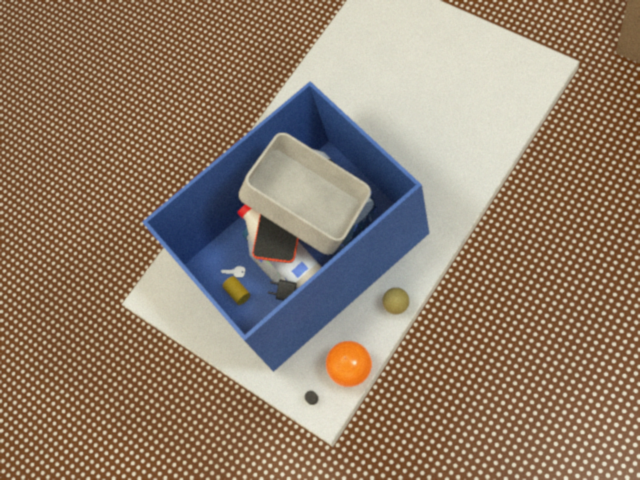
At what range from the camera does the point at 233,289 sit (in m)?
1.705

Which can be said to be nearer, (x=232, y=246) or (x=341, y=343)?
(x=341, y=343)

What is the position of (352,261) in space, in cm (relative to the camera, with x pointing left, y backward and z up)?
(-5.7, -154.5, -3.7)

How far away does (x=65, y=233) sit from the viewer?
9.211ft

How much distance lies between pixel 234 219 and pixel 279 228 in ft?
0.707

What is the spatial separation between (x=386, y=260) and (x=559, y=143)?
1.180 metres

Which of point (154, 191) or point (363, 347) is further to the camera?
point (154, 191)

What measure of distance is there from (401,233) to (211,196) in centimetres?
36.3

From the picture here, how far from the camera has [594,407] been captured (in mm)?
2332

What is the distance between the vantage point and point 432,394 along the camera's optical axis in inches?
95.20

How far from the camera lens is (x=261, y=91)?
287.9cm

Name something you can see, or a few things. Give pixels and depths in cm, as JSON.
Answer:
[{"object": "plug", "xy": [283, 289], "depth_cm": 159.6}, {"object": "bin", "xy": [304, 193], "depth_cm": 157.2}]

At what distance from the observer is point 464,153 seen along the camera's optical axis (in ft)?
5.795

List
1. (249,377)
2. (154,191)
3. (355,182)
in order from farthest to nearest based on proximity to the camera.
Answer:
(154,191), (249,377), (355,182)

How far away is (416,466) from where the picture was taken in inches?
92.69

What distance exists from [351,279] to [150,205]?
52.73 inches

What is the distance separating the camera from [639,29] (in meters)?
2.544

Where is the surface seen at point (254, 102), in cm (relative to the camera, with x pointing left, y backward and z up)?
(21.2, -286.8, 44.4)
